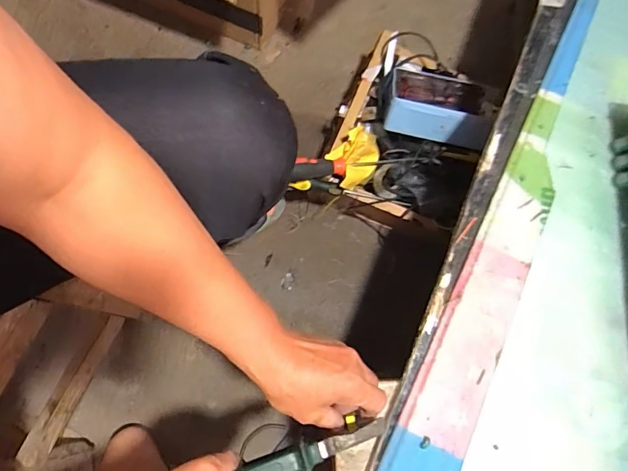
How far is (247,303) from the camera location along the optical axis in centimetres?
33.9

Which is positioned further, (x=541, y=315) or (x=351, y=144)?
(x=351, y=144)

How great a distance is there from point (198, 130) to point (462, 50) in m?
0.701

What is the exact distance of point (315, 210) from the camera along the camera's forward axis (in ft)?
2.487

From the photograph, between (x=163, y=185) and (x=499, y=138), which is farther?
(x=499, y=138)

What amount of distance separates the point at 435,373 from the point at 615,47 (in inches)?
17.23

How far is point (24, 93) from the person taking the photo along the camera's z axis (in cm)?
20.6

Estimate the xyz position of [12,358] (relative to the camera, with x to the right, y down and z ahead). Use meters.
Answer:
(-0.306, 0.125, 0.440)

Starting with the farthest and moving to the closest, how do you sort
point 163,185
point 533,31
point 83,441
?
point 83,441 > point 533,31 > point 163,185

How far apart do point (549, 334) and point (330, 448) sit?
24.7cm

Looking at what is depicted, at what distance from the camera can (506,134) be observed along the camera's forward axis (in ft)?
1.627

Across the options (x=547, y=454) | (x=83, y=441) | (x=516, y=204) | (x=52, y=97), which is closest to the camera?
(x=52, y=97)

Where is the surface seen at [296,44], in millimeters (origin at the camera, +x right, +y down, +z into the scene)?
(-35, -369, 835)

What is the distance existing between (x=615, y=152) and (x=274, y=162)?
0.392 metres

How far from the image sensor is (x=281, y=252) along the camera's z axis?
73.6cm

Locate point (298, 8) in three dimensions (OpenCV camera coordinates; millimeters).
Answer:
(-29, -413, 787)

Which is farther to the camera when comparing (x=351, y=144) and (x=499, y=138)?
(x=351, y=144)

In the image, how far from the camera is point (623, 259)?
451 millimetres

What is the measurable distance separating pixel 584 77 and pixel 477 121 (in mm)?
161

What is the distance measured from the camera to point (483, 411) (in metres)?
0.415

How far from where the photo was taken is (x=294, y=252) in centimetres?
74.2

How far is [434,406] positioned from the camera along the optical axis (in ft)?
1.364

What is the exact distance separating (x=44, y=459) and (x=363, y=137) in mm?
576
